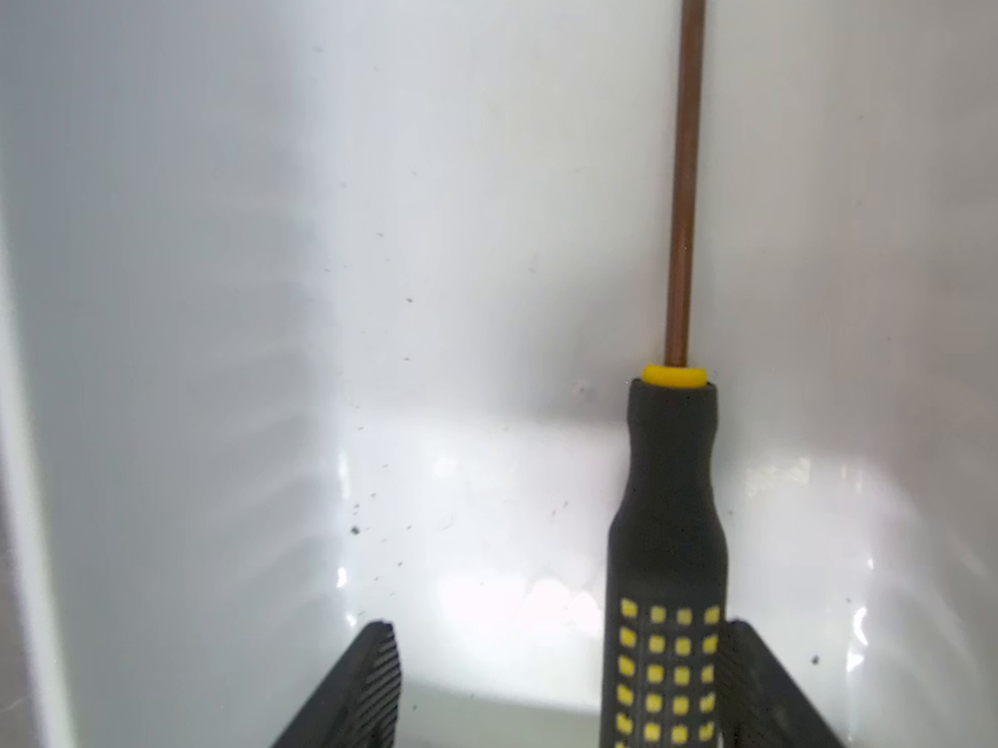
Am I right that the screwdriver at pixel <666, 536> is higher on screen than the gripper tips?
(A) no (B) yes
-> B
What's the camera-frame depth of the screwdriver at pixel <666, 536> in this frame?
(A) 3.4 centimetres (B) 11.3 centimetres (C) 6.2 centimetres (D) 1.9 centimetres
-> B
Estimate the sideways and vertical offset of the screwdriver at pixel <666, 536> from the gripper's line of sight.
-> Right 2.0 centimetres; up 0.2 centimetres
